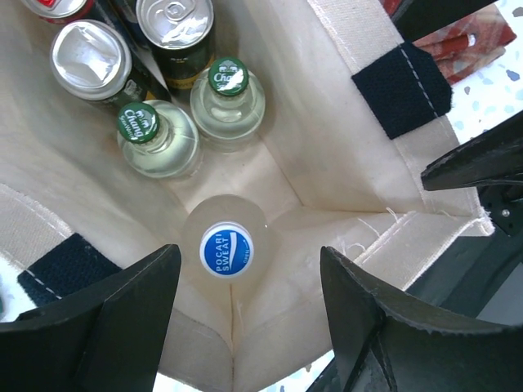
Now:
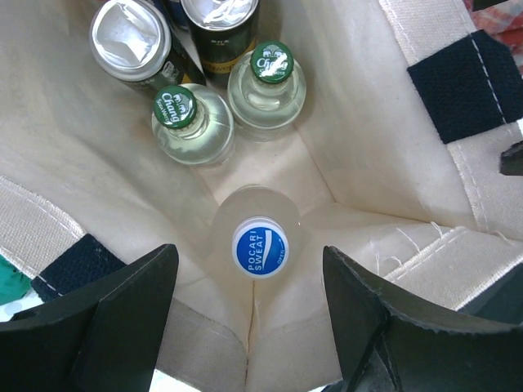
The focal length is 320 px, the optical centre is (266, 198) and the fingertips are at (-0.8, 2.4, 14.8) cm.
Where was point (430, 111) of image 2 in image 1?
[375, 112]
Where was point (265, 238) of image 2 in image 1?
[230, 239]
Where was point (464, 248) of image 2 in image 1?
[417, 228]
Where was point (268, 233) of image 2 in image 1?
[233, 235]
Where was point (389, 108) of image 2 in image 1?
[340, 113]
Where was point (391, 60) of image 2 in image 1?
[336, 70]
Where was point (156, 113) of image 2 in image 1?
[120, 129]
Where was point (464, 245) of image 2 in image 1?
[416, 225]
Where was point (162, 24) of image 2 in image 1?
[122, 45]
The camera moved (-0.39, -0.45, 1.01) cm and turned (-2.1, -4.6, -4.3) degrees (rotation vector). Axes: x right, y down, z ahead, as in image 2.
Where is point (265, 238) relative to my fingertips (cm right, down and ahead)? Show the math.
Match in image 1: (230, 239)
Lens distortion: small, but the parallax is too slight for a reliable depth
Estimated depth ≈ 16.2 cm
Right of the camera = (x − centre x) × depth / focal length = (265 − 266) × 16.2 / 320 = -0.1 cm
Down from the camera = (y − centre y) × depth / focal length = (238 − 198) × 16.2 / 320 = 2.0 cm
Offset = (right, down, depth) − fingertips = (-0.1, 2.0, 16.2) − (-0.8, 2.4, 14.8) = (0.7, -0.4, 1.4) cm
Would the fingertips close on that exact spot? maybe
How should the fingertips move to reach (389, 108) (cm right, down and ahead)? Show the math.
Match in image 1: (340, 113)
Lens distortion: small, but the parallax is too slight for a reliable depth
Estimated depth ≈ 16.6 cm
Right of the camera = (x − centre x) × depth / focal length = (389 − 266) × 16.6 / 320 = 6.4 cm
Down from the camera = (y − centre y) × depth / focal length = (108 − 198) × 16.6 / 320 = -4.7 cm
Offset = (right, down, depth) − fingertips = (6.4, -4.7, 16.6) − (-0.8, 2.4, 14.8) = (7.2, -7.1, 1.8) cm
Would the fingertips close on that exact spot? no
